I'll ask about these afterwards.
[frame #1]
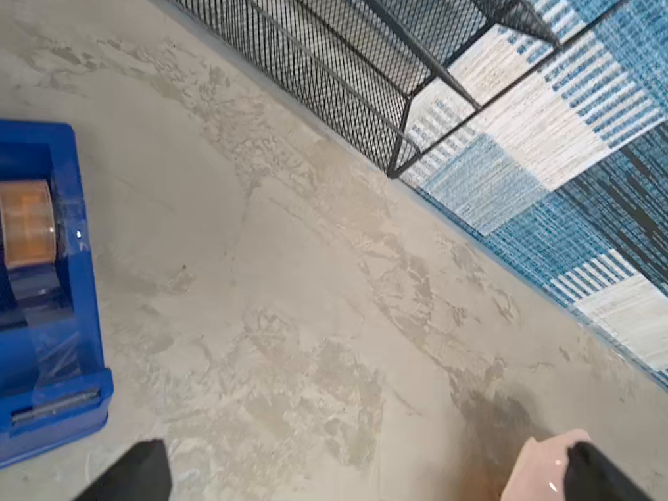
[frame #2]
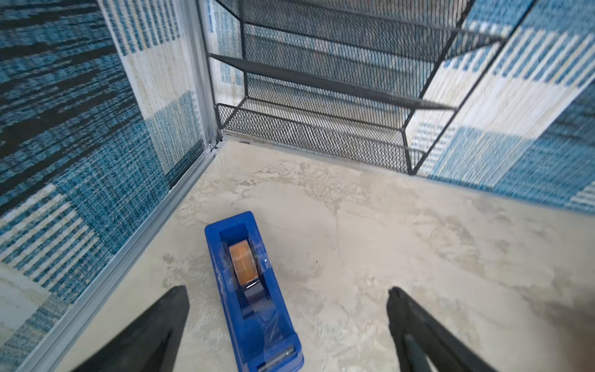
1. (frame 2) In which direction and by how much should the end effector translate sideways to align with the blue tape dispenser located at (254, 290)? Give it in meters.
left by 0.030
